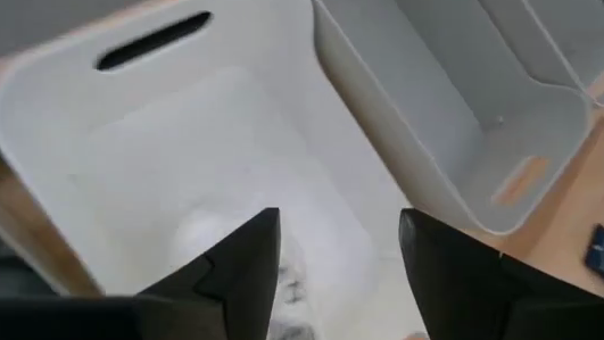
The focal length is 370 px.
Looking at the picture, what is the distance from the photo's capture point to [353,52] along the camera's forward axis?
0.570 ft

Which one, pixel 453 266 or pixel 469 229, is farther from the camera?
pixel 469 229

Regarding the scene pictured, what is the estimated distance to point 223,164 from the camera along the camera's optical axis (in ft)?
0.721

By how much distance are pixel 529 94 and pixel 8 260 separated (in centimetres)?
32.3

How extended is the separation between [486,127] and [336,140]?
6.23 inches

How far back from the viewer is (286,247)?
221mm

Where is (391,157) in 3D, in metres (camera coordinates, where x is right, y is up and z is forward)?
(0.048, 0.007, 0.195)

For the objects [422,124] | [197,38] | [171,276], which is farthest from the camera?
[422,124]

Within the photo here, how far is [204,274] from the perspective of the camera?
68 mm

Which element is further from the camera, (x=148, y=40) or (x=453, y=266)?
(x=148, y=40)

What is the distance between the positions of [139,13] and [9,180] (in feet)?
0.367

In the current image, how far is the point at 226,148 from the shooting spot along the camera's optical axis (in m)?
0.222

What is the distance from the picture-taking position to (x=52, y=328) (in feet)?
0.118

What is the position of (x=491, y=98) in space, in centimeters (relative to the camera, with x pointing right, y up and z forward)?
(14.8, 5.6, 28.1)

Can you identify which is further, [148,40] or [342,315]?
[342,315]

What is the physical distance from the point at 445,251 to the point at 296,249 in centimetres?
15.5

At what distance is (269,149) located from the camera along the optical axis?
0.231 m

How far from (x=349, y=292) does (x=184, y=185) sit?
0.398 ft

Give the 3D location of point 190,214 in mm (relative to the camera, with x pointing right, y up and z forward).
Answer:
(-63, -25, 208)

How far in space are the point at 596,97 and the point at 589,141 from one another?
0.116 metres

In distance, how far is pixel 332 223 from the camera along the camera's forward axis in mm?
238

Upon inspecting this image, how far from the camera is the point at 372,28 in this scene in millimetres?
280

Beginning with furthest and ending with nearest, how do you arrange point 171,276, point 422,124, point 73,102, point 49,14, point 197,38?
point 422,124 → point 49,14 → point 197,38 → point 73,102 → point 171,276
